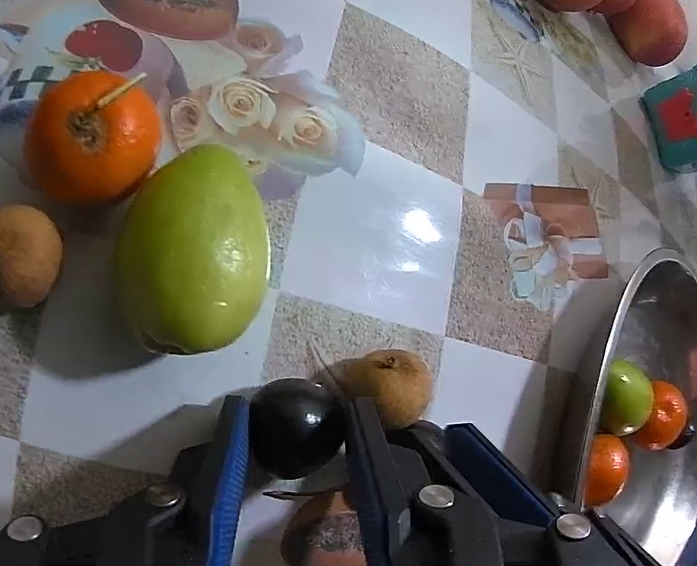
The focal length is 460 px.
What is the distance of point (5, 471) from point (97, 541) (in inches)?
2.33

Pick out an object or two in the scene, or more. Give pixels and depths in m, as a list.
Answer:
- brown longan (393, 384): 0.132 m
- small dark plum (297, 429): 0.116 m
- green mango (194, 251): 0.095 m

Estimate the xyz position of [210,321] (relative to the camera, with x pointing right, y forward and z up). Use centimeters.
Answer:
(-3.0, 9.7, -0.9)

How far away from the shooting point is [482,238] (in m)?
0.185

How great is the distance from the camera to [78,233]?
113 mm

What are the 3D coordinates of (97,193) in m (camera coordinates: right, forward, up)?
(-0.060, 0.097, 0.022)

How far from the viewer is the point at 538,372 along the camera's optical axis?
0.643ft

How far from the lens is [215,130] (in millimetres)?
136

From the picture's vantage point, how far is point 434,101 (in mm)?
182

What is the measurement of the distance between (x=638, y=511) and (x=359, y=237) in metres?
0.285

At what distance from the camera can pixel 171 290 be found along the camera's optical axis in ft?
0.303

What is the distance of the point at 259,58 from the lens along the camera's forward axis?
0.479ft

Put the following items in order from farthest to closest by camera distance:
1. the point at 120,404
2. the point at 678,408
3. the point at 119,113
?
the point at 678,408 > the point at 120,404 > the point at 119,113

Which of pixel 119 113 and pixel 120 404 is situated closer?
pixel 119 113

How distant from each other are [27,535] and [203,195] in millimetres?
81

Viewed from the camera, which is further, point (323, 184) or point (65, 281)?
point (323, 184)

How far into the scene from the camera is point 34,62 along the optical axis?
10.8cm

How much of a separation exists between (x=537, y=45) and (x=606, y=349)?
18.0 cm
